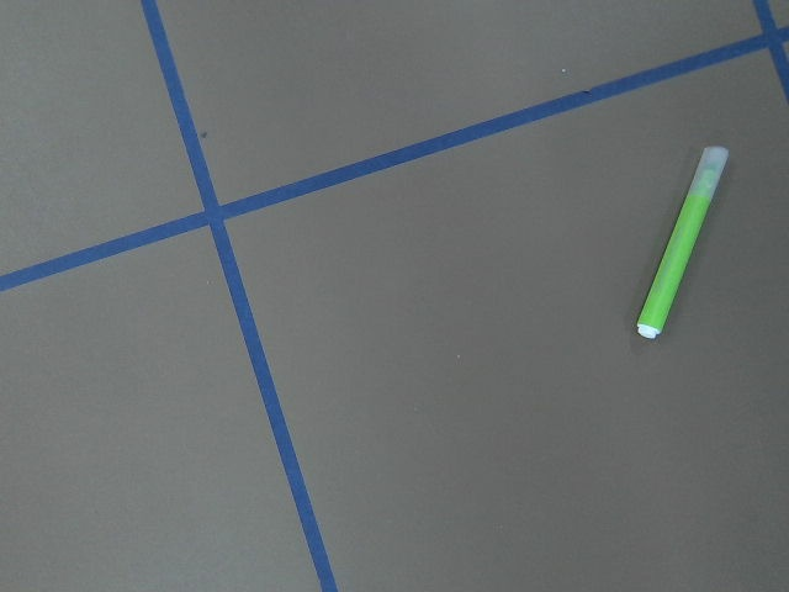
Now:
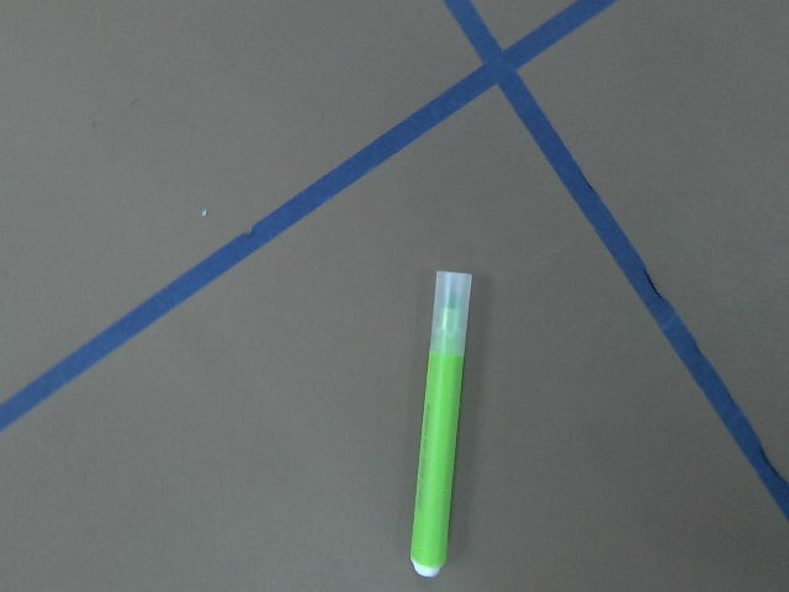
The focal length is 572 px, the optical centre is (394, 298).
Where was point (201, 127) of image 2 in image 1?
[579, 18]
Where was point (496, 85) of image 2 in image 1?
[767, 48]
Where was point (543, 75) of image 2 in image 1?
out of view
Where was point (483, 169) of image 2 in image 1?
[746, 96]
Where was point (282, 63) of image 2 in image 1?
out of view
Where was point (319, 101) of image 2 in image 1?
[657, 25]
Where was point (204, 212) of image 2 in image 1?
[565, 70]
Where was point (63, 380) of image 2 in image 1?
[442, 148]
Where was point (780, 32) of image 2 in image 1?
out of view
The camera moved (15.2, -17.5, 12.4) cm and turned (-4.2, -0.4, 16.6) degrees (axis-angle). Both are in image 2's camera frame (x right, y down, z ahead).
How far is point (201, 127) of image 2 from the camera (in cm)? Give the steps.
Same point in image 1: (579, 18)
Lens distortion: small
Without the rotation = (579, 18) rotated by (4.2, 0.4, -16.6) degrees = (493, -81)
Shift in x = 493 − 201 = 292 px
Pixels from centre = 493 − 394 = 99 px
Depth = (focal length × move right − pixels from centre × move ahead) ÷ shift = (572 × 15.2 − 99 × 12.4) ÷ 292 = (8694.4 − 1227.6) ÷ 292 = 7466.8 ÷ 292 = 25.6 cm
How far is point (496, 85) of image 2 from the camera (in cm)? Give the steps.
Same point in image 1: (767, 48)
Lens distortion: small
Without the rotation = (767, 48) rotated by (4.2, 0.4, -16.6) degrees = (691, -107)
Shift in x = 691 − 496 = 195 px
Pixels from centre = 691 − 394 = 297 px
Depth = (focal length × move right − pixels from centre × move ahead) ÷ shift = (572 × 15.2 − 297 × 12.4) ÷ 195 = (8694.4 − 3682.8) ÷ 195 = 5011.6 ÷ 195 = 25.7 cm
